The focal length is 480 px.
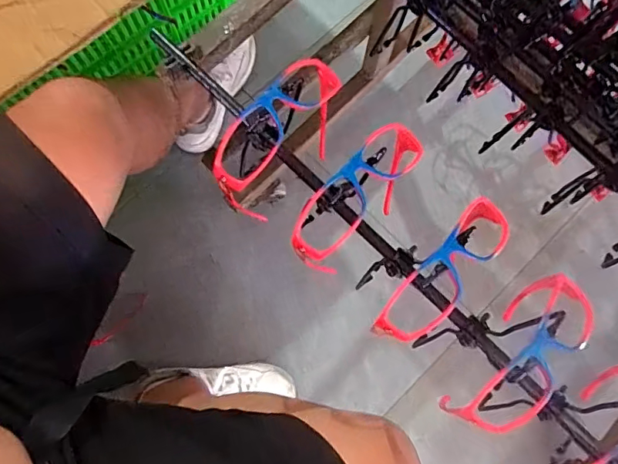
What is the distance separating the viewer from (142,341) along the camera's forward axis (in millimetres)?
797

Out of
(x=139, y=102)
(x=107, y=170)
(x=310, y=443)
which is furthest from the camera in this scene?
(x=139, y=102)

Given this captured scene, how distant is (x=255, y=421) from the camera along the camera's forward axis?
1.513 feet

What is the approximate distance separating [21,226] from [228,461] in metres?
0.28

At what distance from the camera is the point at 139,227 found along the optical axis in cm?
83.1

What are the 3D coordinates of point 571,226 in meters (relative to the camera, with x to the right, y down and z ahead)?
(0.467, -0.010, 0.862)

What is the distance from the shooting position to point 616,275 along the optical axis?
848 mm

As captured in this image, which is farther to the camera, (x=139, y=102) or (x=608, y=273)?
(x=608, y=273)

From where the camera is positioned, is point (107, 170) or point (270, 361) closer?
point (107, 170)

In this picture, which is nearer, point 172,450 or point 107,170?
point 172,450

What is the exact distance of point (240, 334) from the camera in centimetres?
81.7

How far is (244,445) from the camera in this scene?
0.42m

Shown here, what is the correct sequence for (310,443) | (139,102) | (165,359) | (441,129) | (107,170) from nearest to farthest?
1. (310,443)
2. (107,170)
3. (139,102)
4. (165,359)
5. (441,129)

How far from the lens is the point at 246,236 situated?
0.85 metres

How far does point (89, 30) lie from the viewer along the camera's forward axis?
45.9 centimetres

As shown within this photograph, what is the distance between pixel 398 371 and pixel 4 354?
1.852 feet

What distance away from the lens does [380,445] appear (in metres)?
0.44

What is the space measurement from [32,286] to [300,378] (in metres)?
0.47

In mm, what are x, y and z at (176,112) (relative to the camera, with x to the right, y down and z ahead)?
(-183, -164, 668)

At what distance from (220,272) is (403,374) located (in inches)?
13.81

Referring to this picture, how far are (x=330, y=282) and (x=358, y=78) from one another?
0.35 m

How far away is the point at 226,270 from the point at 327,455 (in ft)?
1.56

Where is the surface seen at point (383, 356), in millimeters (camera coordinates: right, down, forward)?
(122, 204, 792)
